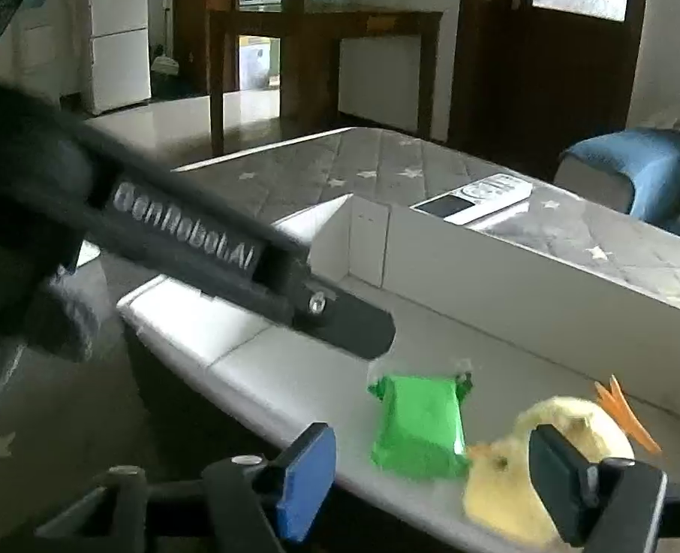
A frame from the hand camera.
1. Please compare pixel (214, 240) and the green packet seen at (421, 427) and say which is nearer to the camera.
pixel (214, 240)
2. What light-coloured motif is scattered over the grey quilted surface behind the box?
White stars
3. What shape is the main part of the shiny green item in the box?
Its main part is roughly rectangular.
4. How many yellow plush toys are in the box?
Just one
